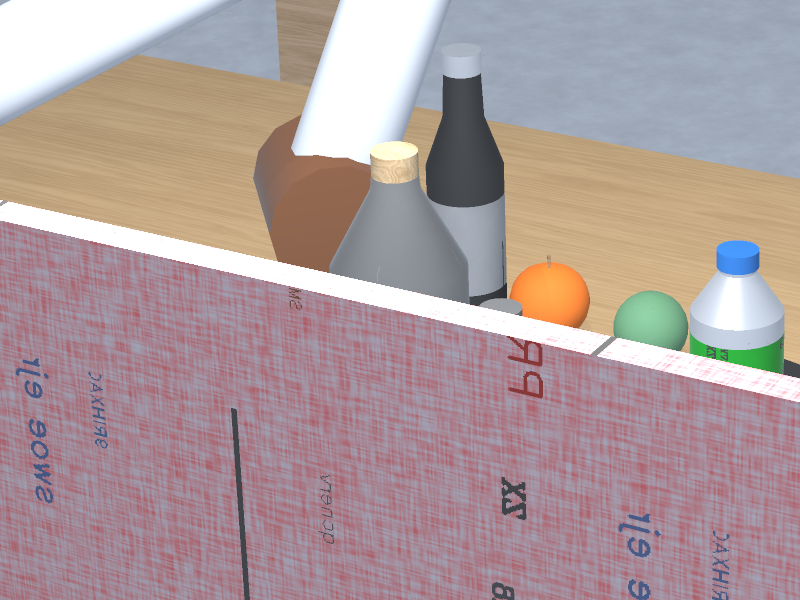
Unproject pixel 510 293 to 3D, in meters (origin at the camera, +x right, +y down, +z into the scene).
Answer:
(0.086, -0.005, 2.264)

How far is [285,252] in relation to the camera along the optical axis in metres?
2.061

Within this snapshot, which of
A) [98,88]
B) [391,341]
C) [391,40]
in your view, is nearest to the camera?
[391,341]

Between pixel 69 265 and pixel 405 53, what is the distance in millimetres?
655

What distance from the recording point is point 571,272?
2254 mm

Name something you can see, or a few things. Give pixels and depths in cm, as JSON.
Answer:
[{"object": "bottle", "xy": [469, 174], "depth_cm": 221.0}]

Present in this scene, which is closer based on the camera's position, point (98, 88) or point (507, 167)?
point (507, 167)

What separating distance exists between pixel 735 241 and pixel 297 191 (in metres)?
0.309

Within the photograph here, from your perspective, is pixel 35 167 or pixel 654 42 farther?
pixel 654 42

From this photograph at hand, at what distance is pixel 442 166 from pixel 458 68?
7.8cm

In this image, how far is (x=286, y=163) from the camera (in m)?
2.073

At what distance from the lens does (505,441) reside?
131.7cm

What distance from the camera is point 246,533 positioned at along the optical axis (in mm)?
1424

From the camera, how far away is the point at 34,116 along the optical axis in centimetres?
273.3

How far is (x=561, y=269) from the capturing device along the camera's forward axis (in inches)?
88.67

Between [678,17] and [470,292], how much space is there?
9.159 ft

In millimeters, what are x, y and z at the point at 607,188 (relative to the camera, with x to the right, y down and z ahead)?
(180, -97, 2531)

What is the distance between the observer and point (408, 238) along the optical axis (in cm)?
181.4
